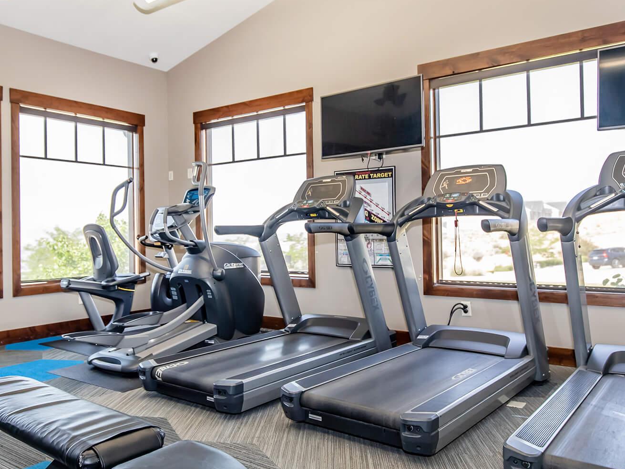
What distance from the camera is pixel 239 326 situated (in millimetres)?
5098

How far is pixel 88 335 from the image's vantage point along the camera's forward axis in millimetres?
5511

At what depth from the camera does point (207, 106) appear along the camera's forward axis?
6822 millimetres

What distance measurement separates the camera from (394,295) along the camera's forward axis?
5541 mm

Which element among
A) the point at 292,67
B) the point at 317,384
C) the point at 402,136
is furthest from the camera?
the point at 292,67

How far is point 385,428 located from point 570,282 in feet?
5.79

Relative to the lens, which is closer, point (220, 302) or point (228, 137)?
point (220, 302)

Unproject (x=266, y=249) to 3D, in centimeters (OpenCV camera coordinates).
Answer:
(-45, 14, 484)

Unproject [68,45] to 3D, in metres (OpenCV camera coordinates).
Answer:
(-2.93, -2.28, 5.95)

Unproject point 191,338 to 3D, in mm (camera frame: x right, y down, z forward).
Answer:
(-1089, 928, 4596)

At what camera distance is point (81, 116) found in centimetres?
616

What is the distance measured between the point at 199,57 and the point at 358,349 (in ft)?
14.8

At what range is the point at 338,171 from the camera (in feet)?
19.2

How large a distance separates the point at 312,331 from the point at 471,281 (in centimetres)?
163

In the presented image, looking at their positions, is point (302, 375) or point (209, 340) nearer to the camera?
point (302, 375)

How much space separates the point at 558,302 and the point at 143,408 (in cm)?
357

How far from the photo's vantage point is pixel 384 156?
562cm

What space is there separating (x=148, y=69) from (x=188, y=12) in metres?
1.28

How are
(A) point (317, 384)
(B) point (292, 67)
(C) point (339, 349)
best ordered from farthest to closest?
(B) point (292, 67) → (C) point (339, 349) → (A) point (317, 384)

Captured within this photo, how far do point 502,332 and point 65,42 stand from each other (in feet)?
18.2

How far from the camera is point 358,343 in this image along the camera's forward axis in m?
4.54

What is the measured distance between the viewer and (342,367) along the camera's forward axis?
3952 mm
